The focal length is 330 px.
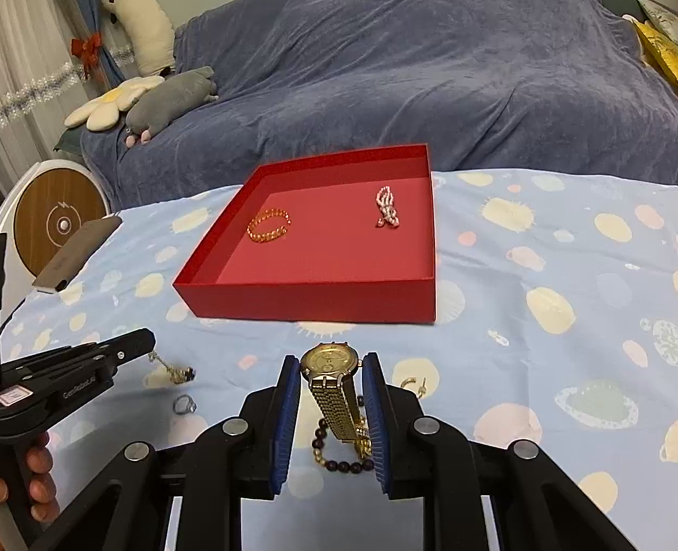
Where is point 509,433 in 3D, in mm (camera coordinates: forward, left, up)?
(181, -114, -104)

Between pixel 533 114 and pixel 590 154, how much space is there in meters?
0.20

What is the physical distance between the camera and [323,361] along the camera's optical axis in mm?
124

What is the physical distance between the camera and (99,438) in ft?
0.74

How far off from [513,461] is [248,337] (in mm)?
261

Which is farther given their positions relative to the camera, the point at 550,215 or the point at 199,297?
the point at 550,215

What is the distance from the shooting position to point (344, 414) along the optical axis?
0.14m

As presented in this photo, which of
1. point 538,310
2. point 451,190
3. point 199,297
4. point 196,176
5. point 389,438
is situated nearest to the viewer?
point 389,438

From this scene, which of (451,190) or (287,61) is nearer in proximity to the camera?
(451,190)

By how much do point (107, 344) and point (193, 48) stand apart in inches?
67.21

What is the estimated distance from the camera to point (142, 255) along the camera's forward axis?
0.44 meters

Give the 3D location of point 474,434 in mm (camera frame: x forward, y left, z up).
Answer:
(188, -90, -105)

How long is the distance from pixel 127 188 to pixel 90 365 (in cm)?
125.5

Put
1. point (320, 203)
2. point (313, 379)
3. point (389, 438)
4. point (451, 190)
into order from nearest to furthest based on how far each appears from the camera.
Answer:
point (389, 438) < point (313, 379) < point (451, 190) < point (320, 203)

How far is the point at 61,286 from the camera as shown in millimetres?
436

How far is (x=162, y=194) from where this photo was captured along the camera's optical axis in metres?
1.07

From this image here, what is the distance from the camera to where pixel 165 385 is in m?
0.26

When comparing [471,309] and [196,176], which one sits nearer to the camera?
[471,309]

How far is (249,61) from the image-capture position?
120.4cm

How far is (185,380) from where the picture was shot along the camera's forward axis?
0.869ft

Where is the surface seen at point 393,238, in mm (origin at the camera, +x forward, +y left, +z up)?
(342, -57, 38)

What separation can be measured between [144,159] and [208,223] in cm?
84.6

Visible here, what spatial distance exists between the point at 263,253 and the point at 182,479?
32.7cm
